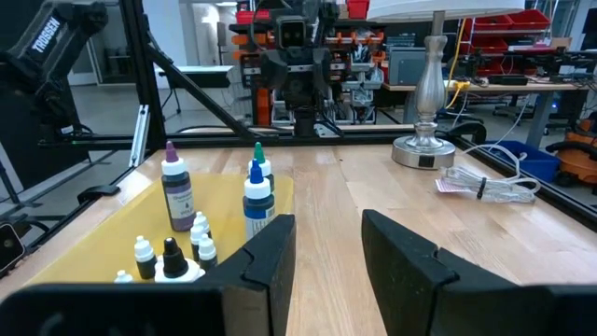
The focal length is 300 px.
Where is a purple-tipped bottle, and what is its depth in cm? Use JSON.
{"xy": [174, 177], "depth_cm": 37.4}
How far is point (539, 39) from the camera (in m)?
3.439
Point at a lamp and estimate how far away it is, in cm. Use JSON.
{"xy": [423, 152], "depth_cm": 59.0}
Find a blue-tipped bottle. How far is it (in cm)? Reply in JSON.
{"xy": [257, 200], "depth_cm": 27.9}
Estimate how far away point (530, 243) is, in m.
0.374
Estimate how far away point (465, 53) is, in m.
2.803
